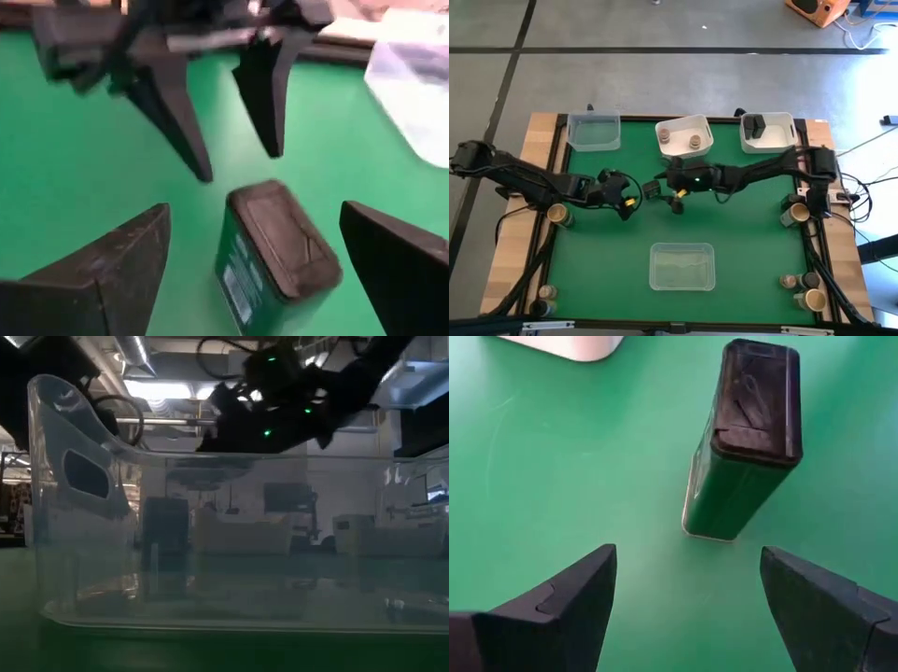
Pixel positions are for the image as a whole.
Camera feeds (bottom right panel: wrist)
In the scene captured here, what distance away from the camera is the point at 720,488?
4.86 inches

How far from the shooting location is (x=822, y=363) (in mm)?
250

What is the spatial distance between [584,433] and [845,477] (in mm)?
174

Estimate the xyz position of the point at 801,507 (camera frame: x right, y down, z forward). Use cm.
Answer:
(7.9, 0.3, 19.1)

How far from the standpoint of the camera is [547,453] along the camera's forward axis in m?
0.191

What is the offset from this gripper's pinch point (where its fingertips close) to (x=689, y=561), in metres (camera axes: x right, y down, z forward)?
(0.005, 0.012, 0.060)

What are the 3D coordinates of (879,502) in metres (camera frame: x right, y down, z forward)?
(0.129, -0.001, 0.198)

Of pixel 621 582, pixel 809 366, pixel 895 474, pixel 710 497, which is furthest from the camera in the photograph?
pixel 809 366

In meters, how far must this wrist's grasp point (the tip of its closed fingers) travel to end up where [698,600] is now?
0.060

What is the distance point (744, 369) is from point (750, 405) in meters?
0.019

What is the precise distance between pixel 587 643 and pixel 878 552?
17.8cm

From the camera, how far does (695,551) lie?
17.2cm

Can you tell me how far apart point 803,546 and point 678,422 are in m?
0.113

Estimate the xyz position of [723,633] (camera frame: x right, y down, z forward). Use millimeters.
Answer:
(25, 66, 155)

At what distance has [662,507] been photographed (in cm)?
18.2

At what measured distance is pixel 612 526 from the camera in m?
0.174

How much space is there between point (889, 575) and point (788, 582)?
12.7 centimetres

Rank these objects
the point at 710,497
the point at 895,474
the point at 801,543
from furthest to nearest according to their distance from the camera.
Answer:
the point at 895,474 > the point at 801,543 > the point at 710,497

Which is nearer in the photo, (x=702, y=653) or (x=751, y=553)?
(x=702, y=653)

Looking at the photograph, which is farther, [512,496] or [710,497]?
[512,496]

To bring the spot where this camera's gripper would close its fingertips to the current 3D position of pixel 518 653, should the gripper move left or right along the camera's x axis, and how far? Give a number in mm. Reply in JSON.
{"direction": "left", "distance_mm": 27}

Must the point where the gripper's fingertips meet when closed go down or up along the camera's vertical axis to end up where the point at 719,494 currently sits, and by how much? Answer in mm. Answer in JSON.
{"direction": "up", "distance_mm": 24}

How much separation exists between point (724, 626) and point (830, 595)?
0.096 meters

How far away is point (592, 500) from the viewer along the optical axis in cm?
18.0

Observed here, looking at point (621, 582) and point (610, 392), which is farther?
point (610, 392)

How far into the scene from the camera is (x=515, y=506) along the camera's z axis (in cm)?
17.3

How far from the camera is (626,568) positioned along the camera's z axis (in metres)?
0.164
